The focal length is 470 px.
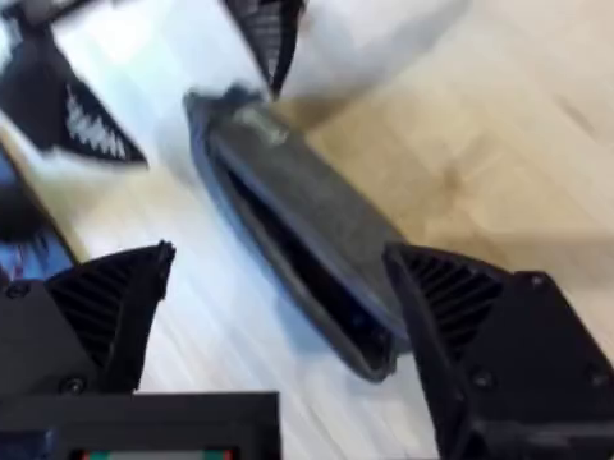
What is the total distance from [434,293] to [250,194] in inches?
6.70

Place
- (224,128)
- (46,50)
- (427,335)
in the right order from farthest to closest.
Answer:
(224,128) > (46,50) > (427,335)

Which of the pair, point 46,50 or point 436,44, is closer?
point 46,50

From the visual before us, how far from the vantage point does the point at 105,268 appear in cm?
15.8

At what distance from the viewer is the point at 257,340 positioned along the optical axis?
372 mm

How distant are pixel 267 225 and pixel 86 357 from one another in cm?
18.8

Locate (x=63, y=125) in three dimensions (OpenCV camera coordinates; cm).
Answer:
(-14.5, -6.2, 26.8)

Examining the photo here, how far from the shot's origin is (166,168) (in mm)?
404

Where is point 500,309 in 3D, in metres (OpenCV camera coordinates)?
(0.054, 0.022, 0.136)

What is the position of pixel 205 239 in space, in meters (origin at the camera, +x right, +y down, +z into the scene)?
(-0.086, 0.008, 0.389)

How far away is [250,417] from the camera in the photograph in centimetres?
9.8

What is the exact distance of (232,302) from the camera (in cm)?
38.0

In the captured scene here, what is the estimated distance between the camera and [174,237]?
39.7 cm

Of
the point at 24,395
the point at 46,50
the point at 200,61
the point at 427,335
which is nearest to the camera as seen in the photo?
the point at 24,395

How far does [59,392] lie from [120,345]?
1.01 inches

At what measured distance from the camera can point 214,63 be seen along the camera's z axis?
0.397m

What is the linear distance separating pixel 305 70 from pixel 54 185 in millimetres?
266

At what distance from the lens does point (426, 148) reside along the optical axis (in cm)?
34.5

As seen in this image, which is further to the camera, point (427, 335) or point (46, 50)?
point (46, 50)

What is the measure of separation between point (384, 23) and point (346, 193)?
0.462ft

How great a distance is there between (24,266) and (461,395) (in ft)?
1.440

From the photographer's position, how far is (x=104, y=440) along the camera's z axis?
92 millimetres

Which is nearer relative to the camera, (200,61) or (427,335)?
(427,335)
